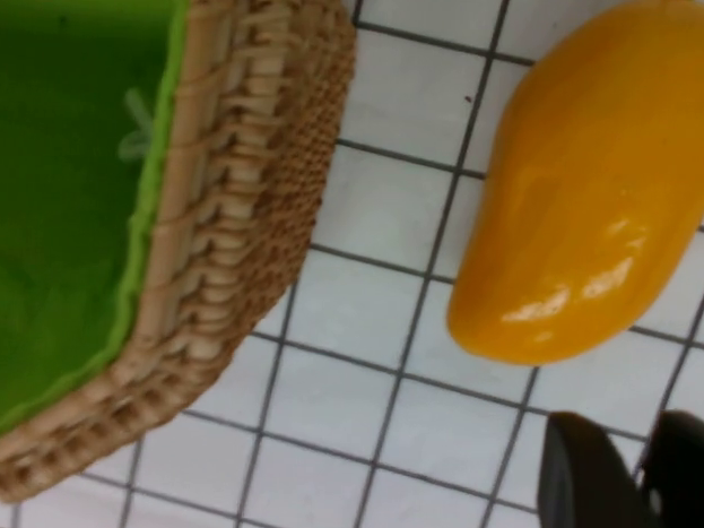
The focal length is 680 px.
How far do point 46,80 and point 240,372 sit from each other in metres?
0.131

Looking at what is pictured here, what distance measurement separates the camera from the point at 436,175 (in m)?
0.251

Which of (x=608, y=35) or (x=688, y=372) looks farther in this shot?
(x=688, y=372)

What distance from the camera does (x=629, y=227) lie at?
0.649 feet

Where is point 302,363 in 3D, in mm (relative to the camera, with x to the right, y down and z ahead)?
(-20, 40, 272)

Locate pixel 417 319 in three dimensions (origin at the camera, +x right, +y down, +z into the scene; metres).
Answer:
(0.025, 0.022, 0.263)

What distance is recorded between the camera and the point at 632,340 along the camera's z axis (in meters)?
0.256

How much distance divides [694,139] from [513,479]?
15.1 centimetres

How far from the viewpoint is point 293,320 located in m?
0.267

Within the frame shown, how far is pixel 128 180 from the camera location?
0.255 m

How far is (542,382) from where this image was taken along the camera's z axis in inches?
10.38

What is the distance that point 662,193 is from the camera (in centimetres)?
19.4

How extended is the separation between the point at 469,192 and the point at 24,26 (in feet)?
0.563

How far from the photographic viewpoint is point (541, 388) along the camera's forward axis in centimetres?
26.4

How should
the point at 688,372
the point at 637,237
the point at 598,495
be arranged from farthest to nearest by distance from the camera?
1. the point at 688,372
2. the point at 637,237
3. the point at 598,495

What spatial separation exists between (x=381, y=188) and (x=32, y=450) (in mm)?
151

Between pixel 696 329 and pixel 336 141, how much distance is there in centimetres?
14.8

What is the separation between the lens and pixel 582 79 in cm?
19.9

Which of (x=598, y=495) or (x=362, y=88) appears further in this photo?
(x=362, y=88)

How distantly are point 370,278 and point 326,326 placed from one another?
2.6 cm

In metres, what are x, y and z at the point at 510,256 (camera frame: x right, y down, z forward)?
(0.049, -0.002, 0.211)

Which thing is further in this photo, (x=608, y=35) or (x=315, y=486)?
(x=315, y=486)

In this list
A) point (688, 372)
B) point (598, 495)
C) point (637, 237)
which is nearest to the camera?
point (598, 495)
